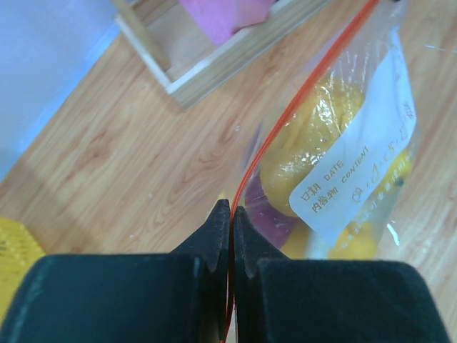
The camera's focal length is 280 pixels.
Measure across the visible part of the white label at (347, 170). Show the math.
True span ≈ 11.4 cm
Opposite edges: (312, 229), (407, 75)
Span in the image = √((407 − 312)² + (229 − 75)²) = 181 px
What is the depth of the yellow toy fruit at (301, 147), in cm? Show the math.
True span ≈ 7.9 cm
Opposite edges: (269, 202), (342, 80)
Span in the image = √((342 − 269)² + (202 − 80)²) = 142 px
Depth = focal length × true span / span in the image = 280 × 7.9 / 142 = 15.6 cm
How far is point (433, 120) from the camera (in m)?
0.343
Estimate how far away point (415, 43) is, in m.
0.382
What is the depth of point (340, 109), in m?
0.152
